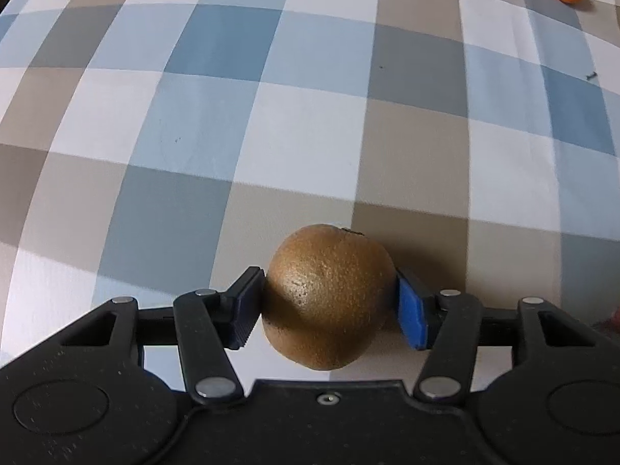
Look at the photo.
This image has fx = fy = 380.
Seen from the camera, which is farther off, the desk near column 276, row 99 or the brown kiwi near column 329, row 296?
the desk

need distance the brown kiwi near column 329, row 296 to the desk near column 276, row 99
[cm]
12.9 cm

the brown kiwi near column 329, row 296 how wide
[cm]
4.8 cm

